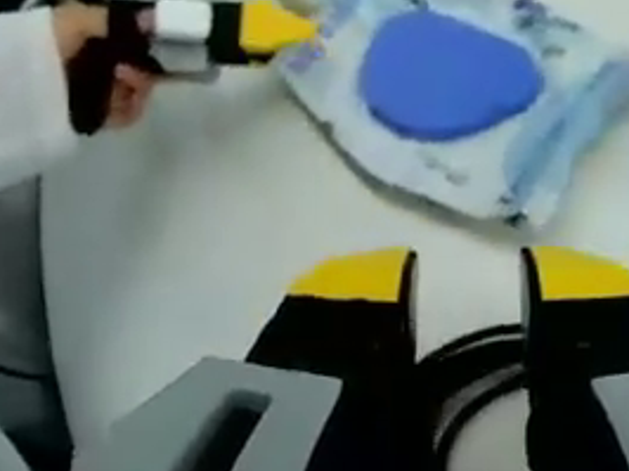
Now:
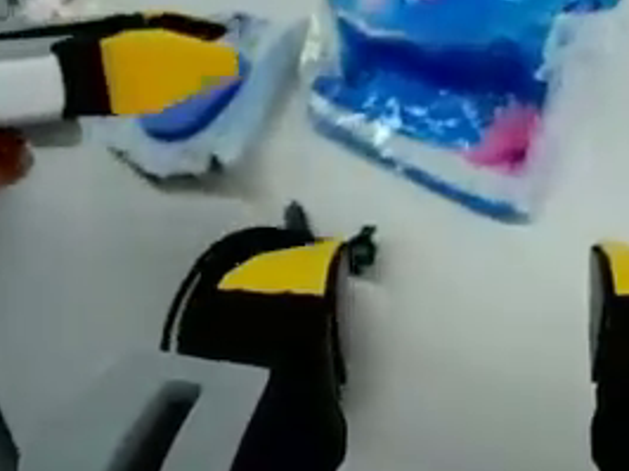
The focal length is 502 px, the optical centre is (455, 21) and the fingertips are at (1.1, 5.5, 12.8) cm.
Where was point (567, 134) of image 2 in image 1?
out of view
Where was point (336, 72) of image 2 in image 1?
out of view
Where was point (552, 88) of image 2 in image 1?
out of view
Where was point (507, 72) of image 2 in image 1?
out of view
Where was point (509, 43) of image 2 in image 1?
out of view
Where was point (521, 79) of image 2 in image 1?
out of view
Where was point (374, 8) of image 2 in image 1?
out of view
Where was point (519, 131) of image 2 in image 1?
out of view
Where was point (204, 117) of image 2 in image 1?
[466, 127]
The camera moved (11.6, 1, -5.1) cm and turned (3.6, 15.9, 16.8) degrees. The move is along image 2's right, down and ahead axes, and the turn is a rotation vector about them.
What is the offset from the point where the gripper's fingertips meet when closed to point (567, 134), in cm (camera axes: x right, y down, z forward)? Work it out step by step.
In image 1: out of view, so can't triangulate
Estimated depth ≈ 18.5 cm
Right of the camera ≈ 4.2 cm
Down from the camera ≈ 4.3 cm
From the fingertips = (right, down, depth) - fingertips = (4.2, 4.3, 18.5) - (1.1, 5.5, 12.8) = (3.1, -1.2, 5.7) cm
If I closed now, would that point be between the fingertips? no
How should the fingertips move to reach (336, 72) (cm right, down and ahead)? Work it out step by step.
In image 1: out of view, so can't triangulate
Estimated depth ≈ 24.5 cm
Right of the camera = (x - centre x) × depth / focal length = (336 - 455) × 24.5 / 502 = -5.8 cm
Down from the camera = (y - centre y) × depth / focal length = (72 - 21) × 24.5 / 502 = 2.5 cm
From the fingertips = (right, down, depth) - fingertips = (-5.8, 2.5, 24.5) - (1.1, 5.5, 12.8) = (-6.9, -3.0, 11.7) cm
If I closed now, would that point be between the fingertips? no
